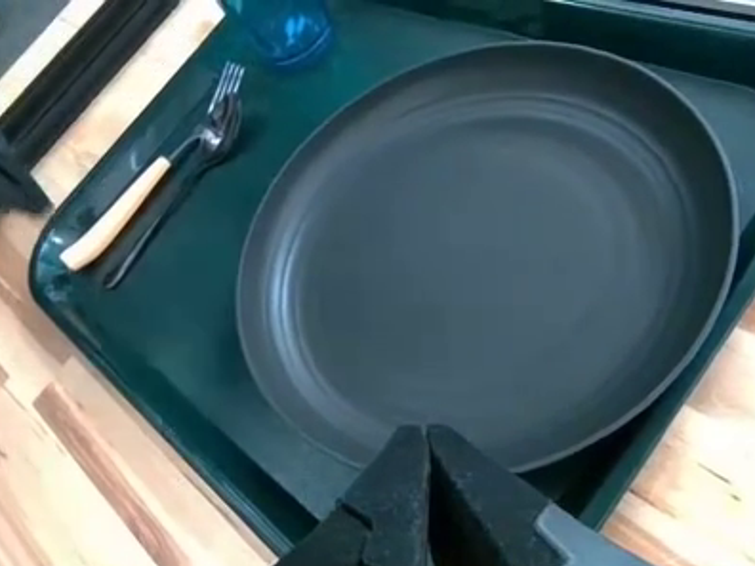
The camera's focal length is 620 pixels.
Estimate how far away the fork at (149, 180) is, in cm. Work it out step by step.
Real size ≈ 20.3 cm
Endpoints: (72, 269), (243, 74)
Size in the image = √((243 - 72)² + (269 - 74)²) = 259 px
Distance from the camera = focal length · real size / size in the image = 620 · 20.3 / 259 = 48.6 cm
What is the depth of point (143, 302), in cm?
43.8
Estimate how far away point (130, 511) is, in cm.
36.3
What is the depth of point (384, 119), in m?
0.379
